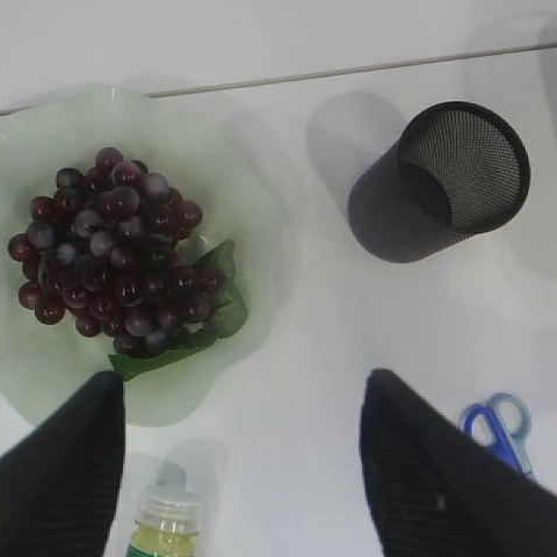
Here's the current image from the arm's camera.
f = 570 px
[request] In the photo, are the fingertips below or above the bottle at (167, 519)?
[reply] In the photo, the fingertips are above the bottle at (167, 519).
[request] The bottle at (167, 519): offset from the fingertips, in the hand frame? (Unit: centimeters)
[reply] It needs 4.2 cm to the left, 19.2 cm down and 16.1 cm forward.
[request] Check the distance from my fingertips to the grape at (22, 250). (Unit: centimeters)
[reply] It measures 28.6 cm.
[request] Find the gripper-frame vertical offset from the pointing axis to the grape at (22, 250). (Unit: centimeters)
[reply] The gripper's vertical error to the grape at (22, 250), expressed in its own frame, is 5.3 cm down.
